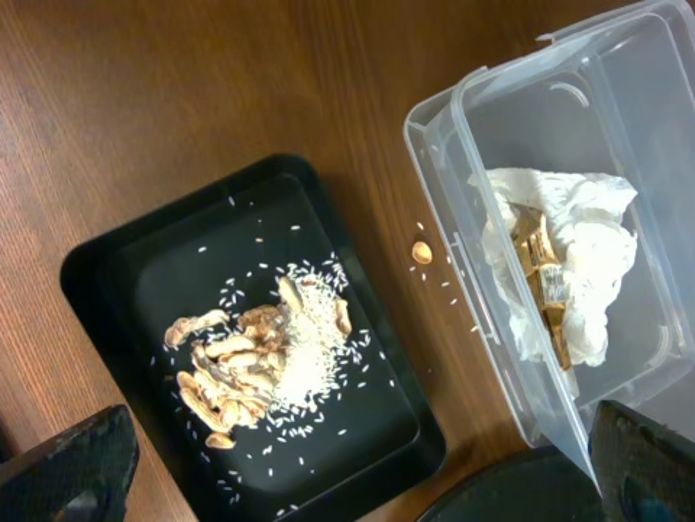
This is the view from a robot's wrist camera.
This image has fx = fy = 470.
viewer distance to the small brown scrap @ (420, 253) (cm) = 39
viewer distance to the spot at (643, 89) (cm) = 37
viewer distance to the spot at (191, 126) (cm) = 36
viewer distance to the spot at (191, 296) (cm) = 37
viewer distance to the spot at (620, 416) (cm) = 8
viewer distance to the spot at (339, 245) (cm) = 38
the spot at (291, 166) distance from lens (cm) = 36
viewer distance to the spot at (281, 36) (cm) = 37
